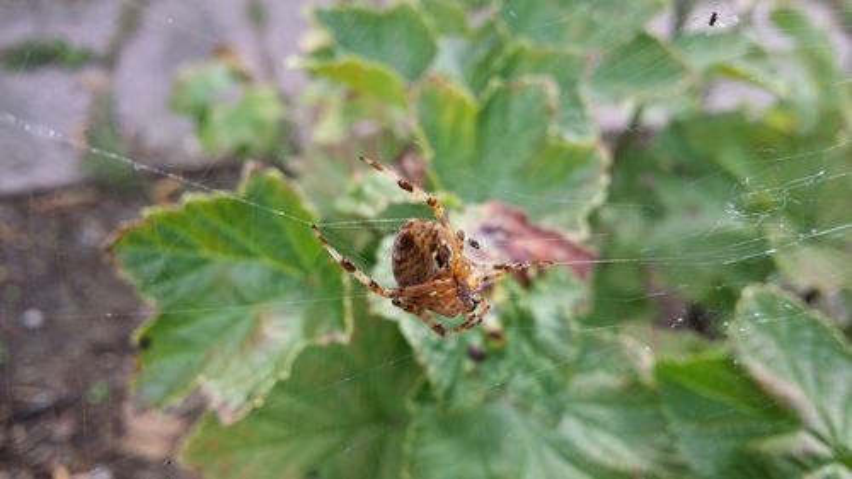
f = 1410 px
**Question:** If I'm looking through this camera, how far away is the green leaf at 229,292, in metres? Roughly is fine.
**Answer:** 0.26 m

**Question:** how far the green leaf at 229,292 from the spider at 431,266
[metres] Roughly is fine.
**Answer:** 0.05 m

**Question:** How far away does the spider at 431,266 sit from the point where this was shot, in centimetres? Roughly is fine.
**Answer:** 23 cm

